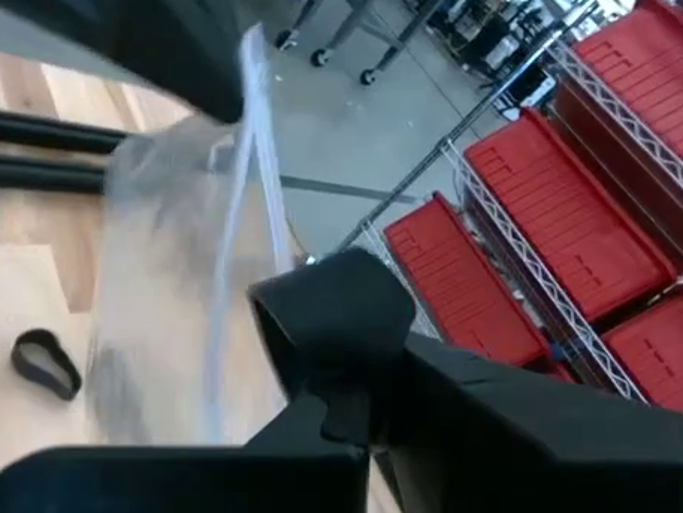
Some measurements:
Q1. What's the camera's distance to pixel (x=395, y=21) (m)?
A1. 3.922 m

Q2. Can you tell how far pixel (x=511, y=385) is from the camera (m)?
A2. 0.066 m

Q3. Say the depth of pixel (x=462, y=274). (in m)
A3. 1.373 m

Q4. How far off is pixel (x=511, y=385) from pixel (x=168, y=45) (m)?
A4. 0.107 m

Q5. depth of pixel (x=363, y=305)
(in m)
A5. 0.091 m

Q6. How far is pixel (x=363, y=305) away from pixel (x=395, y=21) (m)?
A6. 4.298 m

